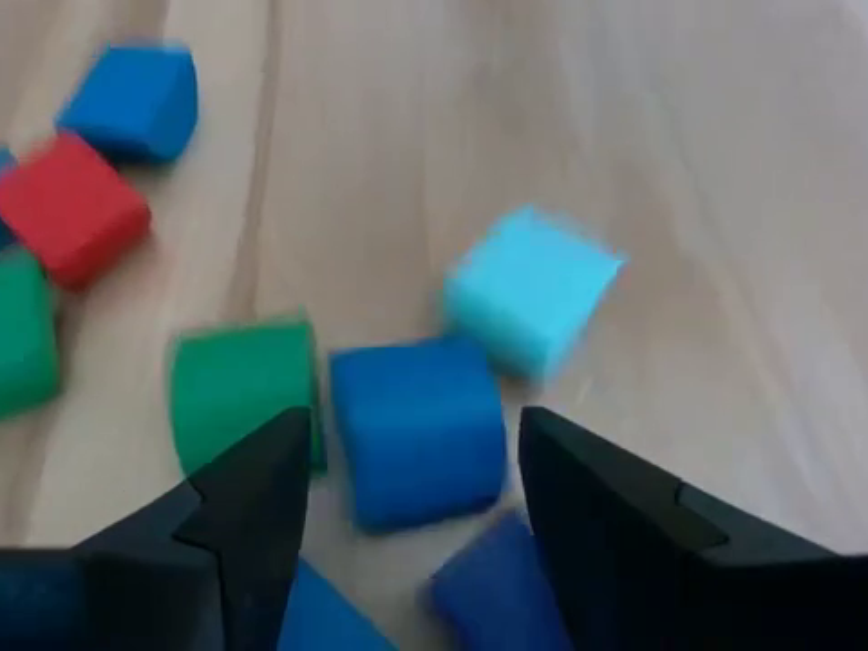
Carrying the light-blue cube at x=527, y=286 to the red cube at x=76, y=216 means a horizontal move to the left in the frame.
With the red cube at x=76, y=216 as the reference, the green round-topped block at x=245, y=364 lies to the right in the picture.
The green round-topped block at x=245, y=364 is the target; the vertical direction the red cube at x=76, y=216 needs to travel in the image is down.
